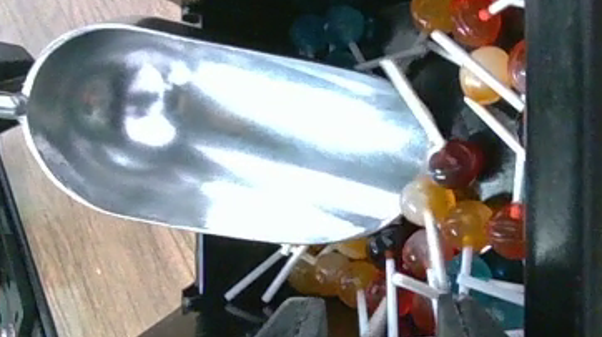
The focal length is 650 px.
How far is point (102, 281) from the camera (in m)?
0.399
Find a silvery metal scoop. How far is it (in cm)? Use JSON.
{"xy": [160, 125], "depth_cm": 19.1}
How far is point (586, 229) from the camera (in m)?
0.083
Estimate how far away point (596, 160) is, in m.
0.083
